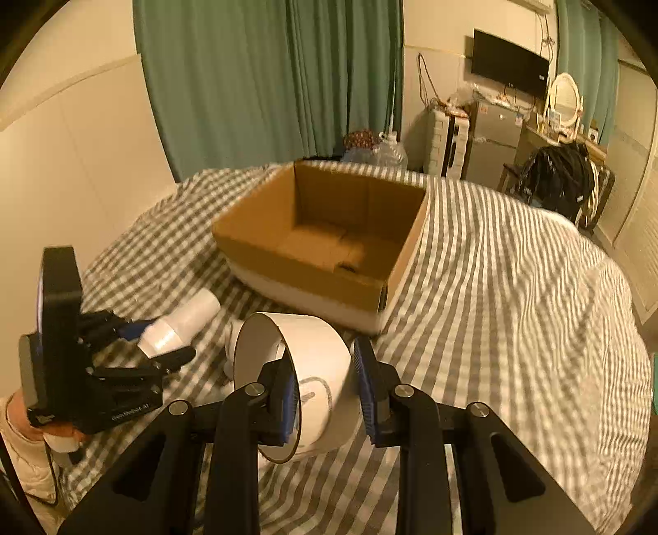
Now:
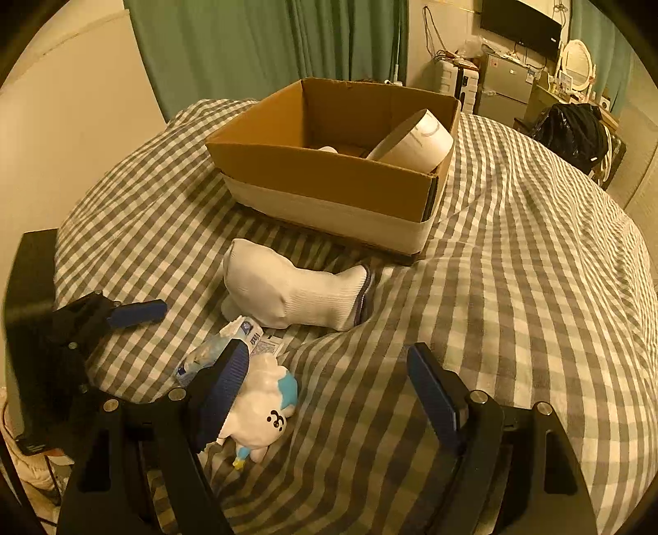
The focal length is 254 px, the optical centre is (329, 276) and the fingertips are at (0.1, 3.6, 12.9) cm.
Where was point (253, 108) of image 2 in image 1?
[251, 193]
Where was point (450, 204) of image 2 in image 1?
[418, 281]
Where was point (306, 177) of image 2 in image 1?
[289, 275]
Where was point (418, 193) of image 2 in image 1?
[372, 297]
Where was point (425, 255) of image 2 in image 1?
[386, 331]
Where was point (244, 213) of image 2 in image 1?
[241, 287]
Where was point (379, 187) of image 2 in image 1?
[343, 289]
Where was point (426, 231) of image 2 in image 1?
[387, 312]
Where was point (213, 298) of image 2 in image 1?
[216, 359]
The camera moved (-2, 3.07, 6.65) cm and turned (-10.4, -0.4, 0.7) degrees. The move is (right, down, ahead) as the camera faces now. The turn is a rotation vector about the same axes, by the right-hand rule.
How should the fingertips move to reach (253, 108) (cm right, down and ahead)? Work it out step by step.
Same point in image 1: (251, 193)
Lens distortion: too large to triangulate
Depth by eye ≈ 23.5 cm
Right of the camera ≈ -8.6 cm
Down from the camera ≈ -19.3 cm
From the fingertips = (right, down, depth) − fingertips = (-8.6, -19.3, 23.5) − (0.1, 3.6, 12.9) = (-8.7, -22.9, 10.6) cm
Between the fingers? no
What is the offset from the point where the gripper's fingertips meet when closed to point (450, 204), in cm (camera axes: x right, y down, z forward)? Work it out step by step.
Same point in image 1: (418, 281)
Lens distortion: too large to triangulate
Depth by eye ≈ 28.2 cm
Right of the camera ≈ 15.2 cm
Down from the camera ≈ -9.1 cm
From the fingertips = (right, down, depth) − fingertips = (15.2, -9.1, 28.2) − (0.1, 3.6, 12.9) = (15.1, -12.7, 15.3) cm
Between the fingers? no
